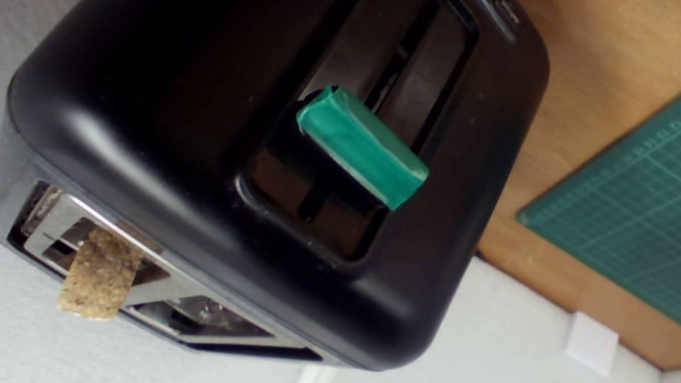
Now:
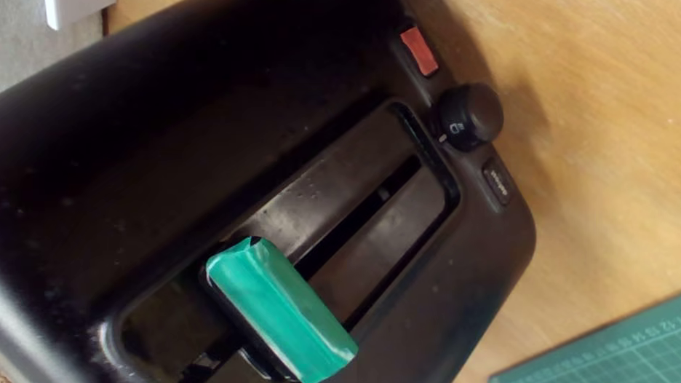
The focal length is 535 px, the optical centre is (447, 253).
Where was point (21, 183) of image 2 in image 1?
[138, 70]
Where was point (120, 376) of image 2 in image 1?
[257, 215]
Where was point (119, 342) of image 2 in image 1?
[251, 188]
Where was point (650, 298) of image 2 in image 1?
[659, 103]
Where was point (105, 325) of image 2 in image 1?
[238, 176]
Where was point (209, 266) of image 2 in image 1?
[299, 119]
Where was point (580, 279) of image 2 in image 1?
[592, 99]
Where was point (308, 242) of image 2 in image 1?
[360, 95]
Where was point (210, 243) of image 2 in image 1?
[290, 103]
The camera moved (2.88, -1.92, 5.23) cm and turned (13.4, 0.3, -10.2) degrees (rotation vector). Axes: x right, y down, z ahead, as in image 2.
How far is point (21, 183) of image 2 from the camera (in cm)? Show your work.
Same point in image 1: (138, 70)
Lens distortion: small
Without the rotation = (138, 70) rotated by (-13.4, -0.3, 10.2) degrees = (177, 153)
Shift in x = 177 - 21 = 156 px
Pixels from centre = 177 - 447 = -270 px
Depth = (focal length · move right - pixels from centre · move ahead) / shift = (535 · 2.88 - (-270) · 5.23) / 156 = (1540.8 - (-1412.1)) / 156 = 2952.9 / 156 = 18.9 cm
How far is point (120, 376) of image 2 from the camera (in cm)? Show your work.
Same point in image 1: (257, 215)
Lens distortion: small
Without the rotation = (257, 215) rotated by (-13.4, -0.3, 10.2) degrees = (252, 307)
Shift in x = 252 - 120 = 132 px
Pixels from centre = 252 - 447 = -195 px
Depth = (focal length · move right - pixels from centre · move ahead) / shift = (535 · 2.88 - (-195) · 5.23) / 132 = (1540.8 - (-1019.85)) / 132 = 2560.65 / 132 = 19.4 cm
